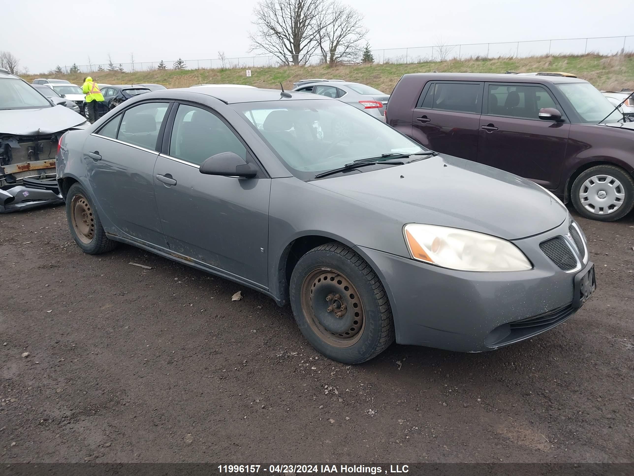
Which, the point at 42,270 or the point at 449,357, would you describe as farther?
the point at 42,270

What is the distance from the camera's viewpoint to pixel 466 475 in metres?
2.23

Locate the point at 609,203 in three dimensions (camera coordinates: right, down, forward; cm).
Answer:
(359, -42, 607)

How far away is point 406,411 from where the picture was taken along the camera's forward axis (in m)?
2.68

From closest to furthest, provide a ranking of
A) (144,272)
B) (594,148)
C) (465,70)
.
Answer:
1. (144,272)
2. (594,148)
3. (465,70)

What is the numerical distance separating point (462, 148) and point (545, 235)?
15.0ft

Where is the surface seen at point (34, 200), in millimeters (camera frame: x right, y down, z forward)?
(-3919, -520, 6848)

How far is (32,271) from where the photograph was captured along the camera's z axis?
4781 mm

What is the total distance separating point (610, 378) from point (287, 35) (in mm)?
54569

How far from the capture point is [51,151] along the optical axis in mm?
7148

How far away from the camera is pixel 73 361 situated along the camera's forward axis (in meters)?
3.22

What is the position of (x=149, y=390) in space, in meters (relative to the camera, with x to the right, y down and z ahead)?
(-0.99, 0.89, 2.91)

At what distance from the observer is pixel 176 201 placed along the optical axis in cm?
377

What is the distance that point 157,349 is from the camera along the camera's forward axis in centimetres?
335

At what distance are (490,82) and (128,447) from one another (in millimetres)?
6580

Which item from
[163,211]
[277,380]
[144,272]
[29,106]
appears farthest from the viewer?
[29,106]

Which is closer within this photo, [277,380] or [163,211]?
[277,380]

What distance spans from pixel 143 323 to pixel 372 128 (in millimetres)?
2387

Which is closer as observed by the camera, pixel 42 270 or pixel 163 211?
pixel 163 211

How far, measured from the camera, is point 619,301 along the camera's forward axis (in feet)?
12.8

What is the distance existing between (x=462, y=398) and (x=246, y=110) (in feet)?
7.96

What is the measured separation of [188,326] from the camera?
366 cm

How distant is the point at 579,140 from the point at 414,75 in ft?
8.85
